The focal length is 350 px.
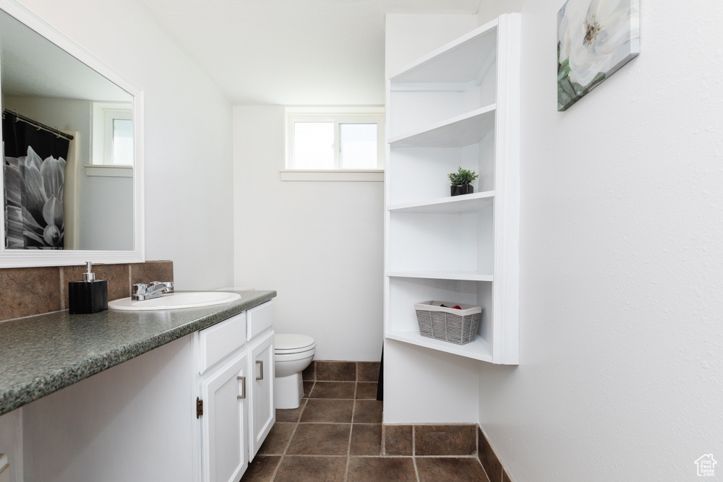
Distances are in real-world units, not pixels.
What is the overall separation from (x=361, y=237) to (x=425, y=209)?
1213 mm

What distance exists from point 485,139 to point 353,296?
172cm

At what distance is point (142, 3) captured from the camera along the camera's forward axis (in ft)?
5.77

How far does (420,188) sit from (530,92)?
746 mm

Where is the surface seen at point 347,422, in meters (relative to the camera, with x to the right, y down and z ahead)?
(-0.09, 1.16, 2.22)

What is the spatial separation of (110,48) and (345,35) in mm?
1196

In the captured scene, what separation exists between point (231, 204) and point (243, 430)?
6.27ft

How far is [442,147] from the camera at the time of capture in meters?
1.92

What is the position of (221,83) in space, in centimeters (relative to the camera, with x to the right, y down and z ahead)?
(-106, -119, 263)

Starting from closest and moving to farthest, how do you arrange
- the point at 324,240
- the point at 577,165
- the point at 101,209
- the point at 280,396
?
1. the point at 577,165
2. the point at 101,209
3. the point at 280,396
4. the point at 324,240

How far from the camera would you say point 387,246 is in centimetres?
183

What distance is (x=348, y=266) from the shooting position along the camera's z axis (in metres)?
2.97

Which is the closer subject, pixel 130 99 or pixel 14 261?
pixel 14 261

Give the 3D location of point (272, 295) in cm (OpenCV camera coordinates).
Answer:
(-50, 30, 195)

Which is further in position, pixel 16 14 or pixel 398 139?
pixel 398 139

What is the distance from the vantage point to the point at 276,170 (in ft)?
9.84

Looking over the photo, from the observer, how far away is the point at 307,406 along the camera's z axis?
2455 millimetres

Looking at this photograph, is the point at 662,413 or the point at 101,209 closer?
the point at 662,413

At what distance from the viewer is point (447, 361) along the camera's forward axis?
6.14 feet

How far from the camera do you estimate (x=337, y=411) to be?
2.37m

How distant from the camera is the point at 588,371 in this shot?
0.92m

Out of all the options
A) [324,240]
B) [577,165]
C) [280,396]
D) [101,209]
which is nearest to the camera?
[577,165]

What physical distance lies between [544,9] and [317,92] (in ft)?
6.36
